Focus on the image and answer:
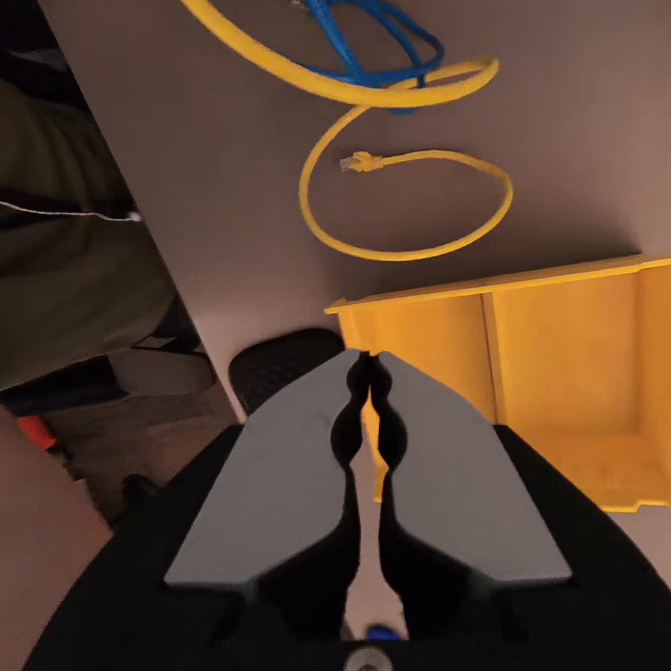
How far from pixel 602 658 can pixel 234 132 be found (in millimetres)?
516

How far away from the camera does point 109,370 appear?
3.009 ft

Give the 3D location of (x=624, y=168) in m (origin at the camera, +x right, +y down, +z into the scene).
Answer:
(0.241, -0.136, 0.346)

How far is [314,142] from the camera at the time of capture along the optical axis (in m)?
0.447

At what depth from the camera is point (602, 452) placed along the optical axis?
391 mm

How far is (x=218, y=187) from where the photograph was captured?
0.508 m

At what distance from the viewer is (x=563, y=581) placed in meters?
0.058

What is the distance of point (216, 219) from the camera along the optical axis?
1.714 feet

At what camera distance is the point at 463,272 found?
426mm

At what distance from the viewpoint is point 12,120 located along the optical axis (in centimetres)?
51.2

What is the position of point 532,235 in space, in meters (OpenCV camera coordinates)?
(0.184, -0.091, 0.389)

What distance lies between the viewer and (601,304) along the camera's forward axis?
38.0 centimetres

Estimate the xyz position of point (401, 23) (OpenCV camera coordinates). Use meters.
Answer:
(0.058, -0.258, 0.382)

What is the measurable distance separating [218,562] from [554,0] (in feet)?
1.433

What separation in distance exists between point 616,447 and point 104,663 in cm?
46.7
